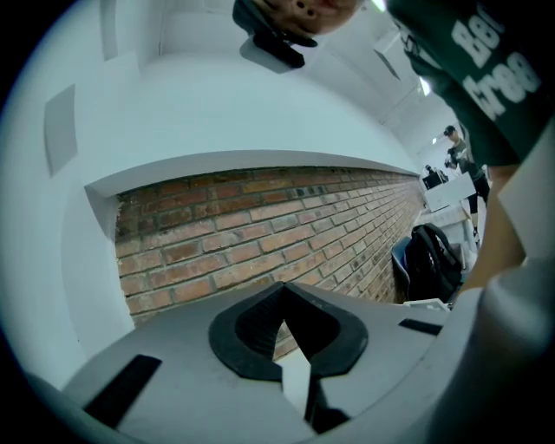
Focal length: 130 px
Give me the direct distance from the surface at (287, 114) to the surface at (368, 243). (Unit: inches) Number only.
31.4
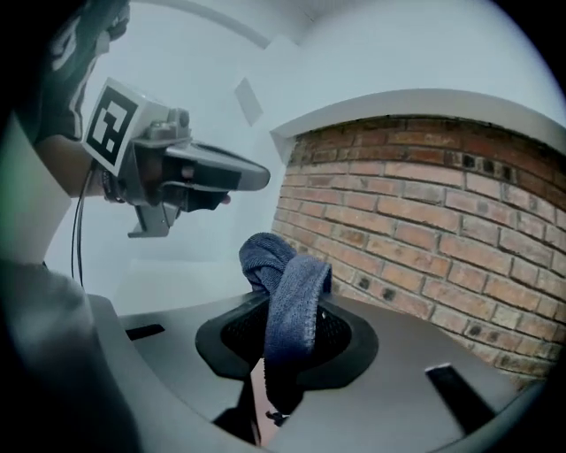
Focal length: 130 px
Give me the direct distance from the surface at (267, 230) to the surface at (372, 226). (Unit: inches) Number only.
19.2
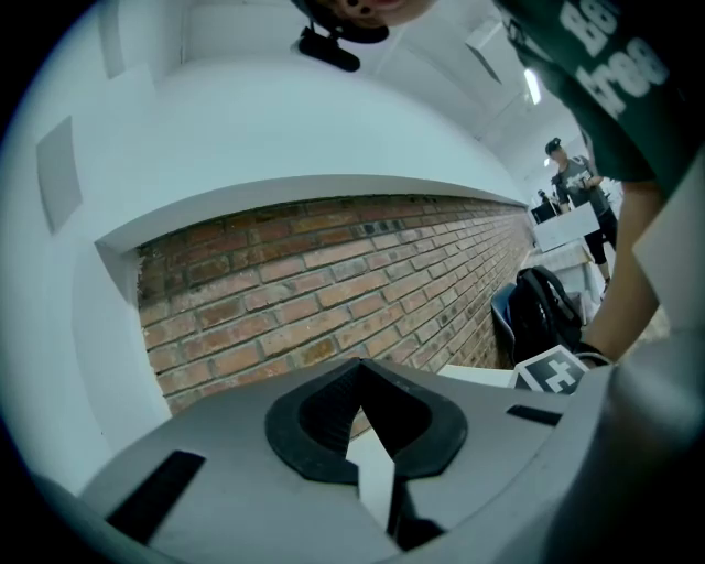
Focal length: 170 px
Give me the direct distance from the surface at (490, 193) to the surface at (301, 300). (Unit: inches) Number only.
58.3
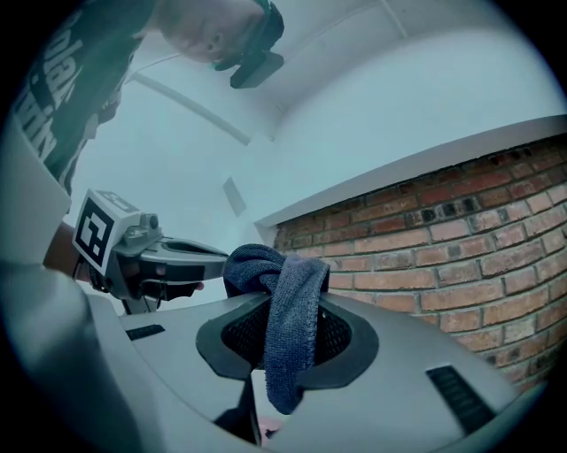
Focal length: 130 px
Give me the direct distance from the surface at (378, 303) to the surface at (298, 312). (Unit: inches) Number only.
14.2
